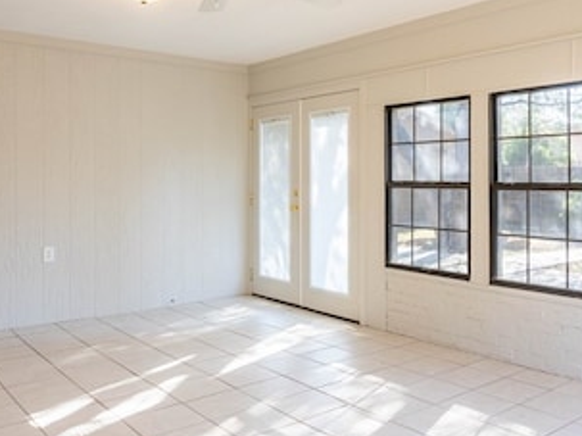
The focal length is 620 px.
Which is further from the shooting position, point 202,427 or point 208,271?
point 208,271

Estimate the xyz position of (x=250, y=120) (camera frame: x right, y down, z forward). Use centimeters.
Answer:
(-42, -111, 720)

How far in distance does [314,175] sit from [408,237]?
1.41 metres

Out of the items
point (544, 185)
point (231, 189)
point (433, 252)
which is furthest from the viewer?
point (231, 189)

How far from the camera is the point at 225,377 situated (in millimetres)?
4285

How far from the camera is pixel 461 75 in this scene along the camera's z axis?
15.2 feet

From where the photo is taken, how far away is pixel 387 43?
531 centimetres

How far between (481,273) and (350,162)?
177cm

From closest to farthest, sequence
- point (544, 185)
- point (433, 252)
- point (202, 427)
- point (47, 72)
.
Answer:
1. point (202, 427)
2. point (544, 185)
3. point (433, 252)
4. point (47, 72)

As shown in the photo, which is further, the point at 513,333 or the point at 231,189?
the point at 231,189

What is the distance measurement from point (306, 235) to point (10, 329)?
2.76 m

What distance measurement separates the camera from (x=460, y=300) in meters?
4.73

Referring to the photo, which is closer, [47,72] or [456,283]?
[456,283]

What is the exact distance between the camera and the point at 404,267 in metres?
5.29

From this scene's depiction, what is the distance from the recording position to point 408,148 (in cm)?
528

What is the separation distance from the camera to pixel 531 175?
4.22m

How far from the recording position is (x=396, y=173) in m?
5.38

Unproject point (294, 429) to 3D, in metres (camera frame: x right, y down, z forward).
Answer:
(0.03, 1.13, 3.35)

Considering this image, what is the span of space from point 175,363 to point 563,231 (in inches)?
114

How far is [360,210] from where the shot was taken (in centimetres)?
570

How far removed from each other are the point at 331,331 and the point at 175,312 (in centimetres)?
175

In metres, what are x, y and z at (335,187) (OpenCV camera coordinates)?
(0.45, -0.30, 6.07)

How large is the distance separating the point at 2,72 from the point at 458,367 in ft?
15.1
